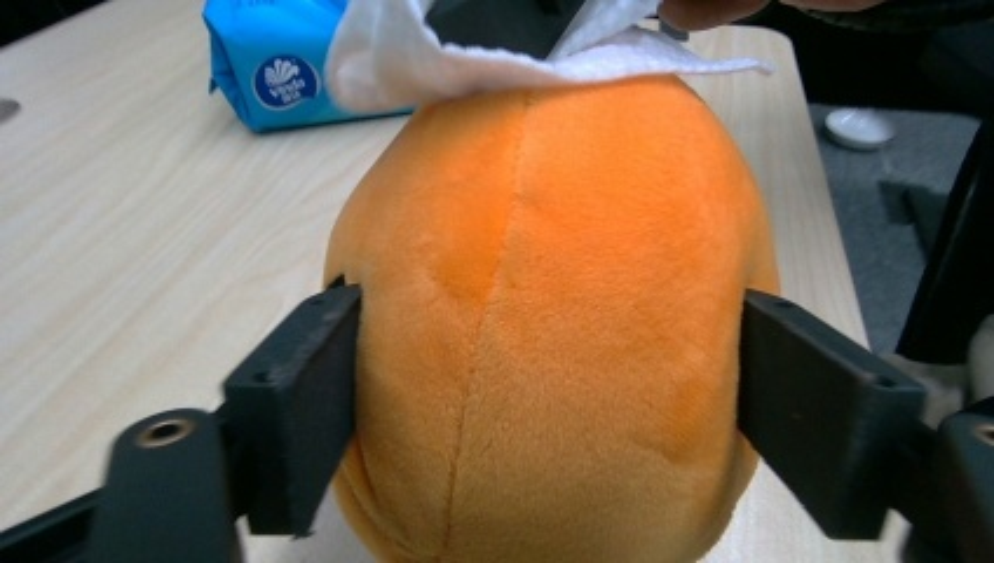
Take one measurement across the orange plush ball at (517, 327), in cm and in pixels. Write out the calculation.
Actual size ≈ 6.2 cm
Edge pixels: (360, 337), (739, 315)
Apparent size = √((739 - 360)² + (337 - 315)²) = 380 px
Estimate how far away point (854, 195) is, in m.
1.261
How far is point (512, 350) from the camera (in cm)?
7.3
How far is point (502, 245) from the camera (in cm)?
7.6
